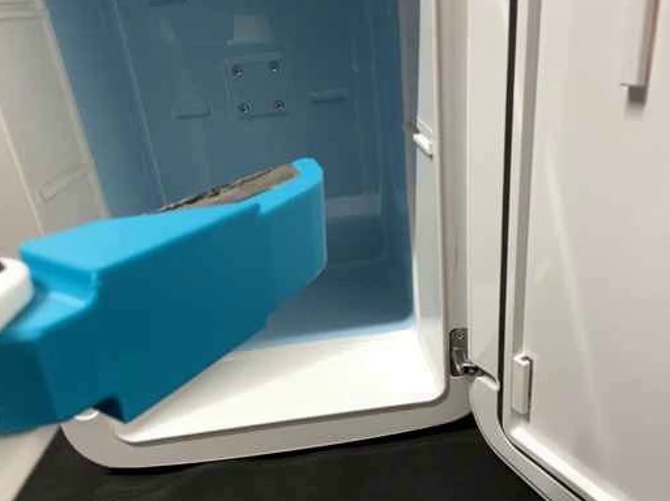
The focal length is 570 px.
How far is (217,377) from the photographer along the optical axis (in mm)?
405

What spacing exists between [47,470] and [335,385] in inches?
7.82

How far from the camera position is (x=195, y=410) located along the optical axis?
380 mm

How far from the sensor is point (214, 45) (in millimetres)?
379

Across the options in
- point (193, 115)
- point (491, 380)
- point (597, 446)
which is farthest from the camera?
point (193, 115)

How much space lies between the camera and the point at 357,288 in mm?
484

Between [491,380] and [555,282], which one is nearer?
[555,282]

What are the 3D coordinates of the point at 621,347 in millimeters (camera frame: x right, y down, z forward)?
(122, 42, 241)

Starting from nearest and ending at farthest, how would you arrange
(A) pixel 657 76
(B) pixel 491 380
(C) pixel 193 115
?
(A) pixel 657 76
(B) pixel 491 380
(C) pixel 193 115

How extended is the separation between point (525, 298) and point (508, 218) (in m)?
0.04

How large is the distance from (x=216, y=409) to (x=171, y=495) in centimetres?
5.7

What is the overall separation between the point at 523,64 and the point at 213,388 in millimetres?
284

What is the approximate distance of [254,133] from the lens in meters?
0.41

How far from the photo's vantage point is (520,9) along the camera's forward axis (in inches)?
9.48

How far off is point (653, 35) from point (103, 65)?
304 mm

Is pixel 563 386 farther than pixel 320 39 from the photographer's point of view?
No

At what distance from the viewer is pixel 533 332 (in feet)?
0.95

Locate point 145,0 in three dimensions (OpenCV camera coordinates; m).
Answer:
(-0.118, -0.156, 0.365)

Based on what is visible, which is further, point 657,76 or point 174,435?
point 174,435

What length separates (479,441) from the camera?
358 millimetres

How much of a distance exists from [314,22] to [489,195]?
6.97 inches

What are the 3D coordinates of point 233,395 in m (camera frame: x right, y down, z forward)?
(-0.070, 0.100, 0.387)

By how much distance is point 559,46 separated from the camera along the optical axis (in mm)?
234
